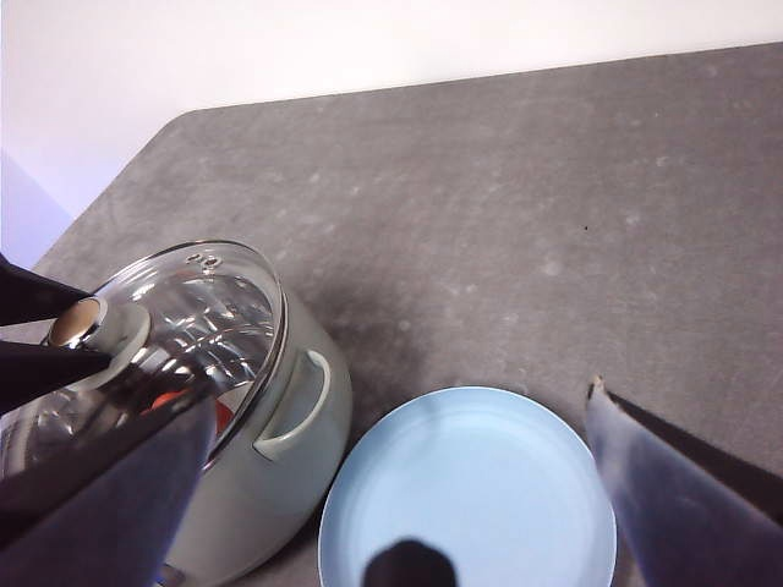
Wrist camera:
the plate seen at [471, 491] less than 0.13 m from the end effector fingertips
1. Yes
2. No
2. No
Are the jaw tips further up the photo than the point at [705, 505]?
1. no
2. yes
2. yes
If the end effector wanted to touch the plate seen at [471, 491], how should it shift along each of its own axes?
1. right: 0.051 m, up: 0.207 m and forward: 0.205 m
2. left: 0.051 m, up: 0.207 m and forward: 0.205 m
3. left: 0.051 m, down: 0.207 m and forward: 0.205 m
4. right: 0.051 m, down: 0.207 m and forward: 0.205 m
4. right: 0.051 m, down: 0.207 m and forward: 0.205 m
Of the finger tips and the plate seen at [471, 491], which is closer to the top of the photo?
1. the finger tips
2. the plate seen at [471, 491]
1. the finger tips
